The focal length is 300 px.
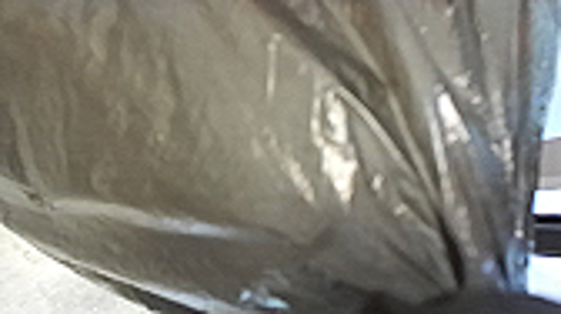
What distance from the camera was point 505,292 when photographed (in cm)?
11.5

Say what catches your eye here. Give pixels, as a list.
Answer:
- trash bag [208, 151]
